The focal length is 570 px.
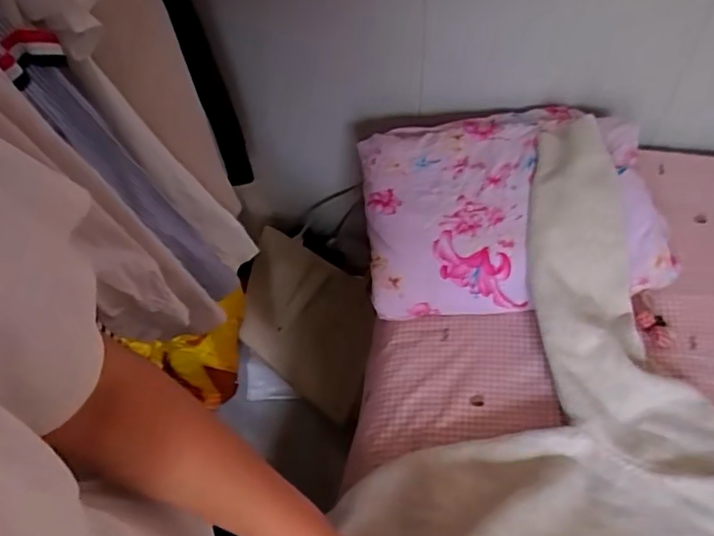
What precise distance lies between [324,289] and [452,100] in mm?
457

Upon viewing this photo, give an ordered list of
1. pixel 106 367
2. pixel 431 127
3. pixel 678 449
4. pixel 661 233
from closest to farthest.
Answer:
pixel 106 367 < pixel 678 449 < pixel 661 233 < pixel 431 127

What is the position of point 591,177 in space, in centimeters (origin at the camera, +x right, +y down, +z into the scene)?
(32.3, -12.5, 78.6)

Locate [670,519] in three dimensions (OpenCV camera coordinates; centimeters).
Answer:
(33.3, 26.7, 60.5)

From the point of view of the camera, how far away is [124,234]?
56.7cm

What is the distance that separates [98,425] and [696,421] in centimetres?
64.2

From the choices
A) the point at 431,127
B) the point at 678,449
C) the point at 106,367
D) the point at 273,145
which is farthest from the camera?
the point at 273,145

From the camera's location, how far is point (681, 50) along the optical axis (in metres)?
0.801

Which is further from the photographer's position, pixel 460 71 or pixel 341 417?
pixel 341 417

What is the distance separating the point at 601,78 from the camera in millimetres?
851

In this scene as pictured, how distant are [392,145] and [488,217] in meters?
0.192

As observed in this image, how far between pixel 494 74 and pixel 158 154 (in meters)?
0.547

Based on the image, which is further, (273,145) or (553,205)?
(273,145)

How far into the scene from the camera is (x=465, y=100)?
97.2 cm

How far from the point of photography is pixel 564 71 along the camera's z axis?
33.45 inches

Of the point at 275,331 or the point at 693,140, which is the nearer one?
the point at 693,140

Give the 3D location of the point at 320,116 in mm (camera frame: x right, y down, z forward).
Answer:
(-70, -288, 1086)

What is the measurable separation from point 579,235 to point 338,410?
24.98 inches

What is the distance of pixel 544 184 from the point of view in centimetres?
78.2

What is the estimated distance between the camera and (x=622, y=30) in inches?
29.86

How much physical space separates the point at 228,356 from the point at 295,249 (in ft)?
0.883

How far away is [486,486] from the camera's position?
642mm

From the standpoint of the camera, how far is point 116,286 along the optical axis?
1.869ft
